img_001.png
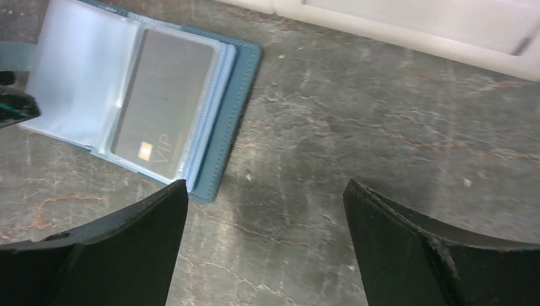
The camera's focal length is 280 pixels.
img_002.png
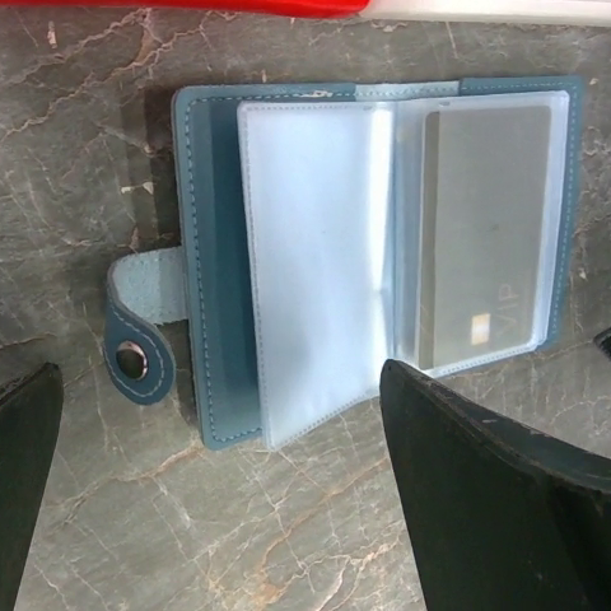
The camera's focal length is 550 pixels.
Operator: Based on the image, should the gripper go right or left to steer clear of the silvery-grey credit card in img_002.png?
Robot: Left.
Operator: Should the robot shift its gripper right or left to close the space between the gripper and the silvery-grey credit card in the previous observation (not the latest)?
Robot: Left.
